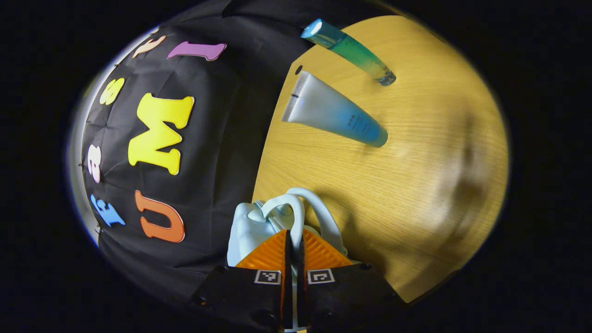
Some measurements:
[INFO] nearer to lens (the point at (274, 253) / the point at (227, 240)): The point at (274, 253)
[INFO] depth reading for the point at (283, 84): 54 cm
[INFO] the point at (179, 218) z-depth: 50 cm
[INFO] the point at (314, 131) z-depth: 30 cm
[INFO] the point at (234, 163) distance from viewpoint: 57 cm
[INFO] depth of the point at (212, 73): 44 cm
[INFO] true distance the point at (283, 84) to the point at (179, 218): 83 cm
